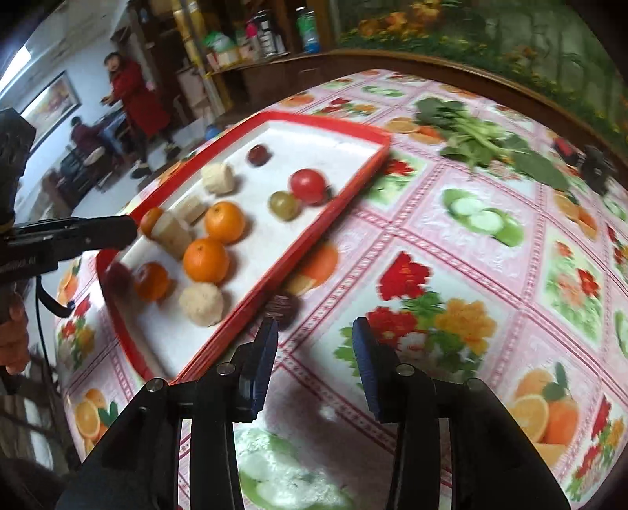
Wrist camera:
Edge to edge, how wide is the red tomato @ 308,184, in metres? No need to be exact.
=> Close to 0.03 metres.
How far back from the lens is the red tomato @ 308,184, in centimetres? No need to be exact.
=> The camera is 19 centimetres from the red tomato @ 308,184.
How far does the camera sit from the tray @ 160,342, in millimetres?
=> Around 154 millimetres.
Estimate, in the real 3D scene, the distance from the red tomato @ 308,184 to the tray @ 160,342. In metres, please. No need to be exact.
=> It comes to 0.17 metres.
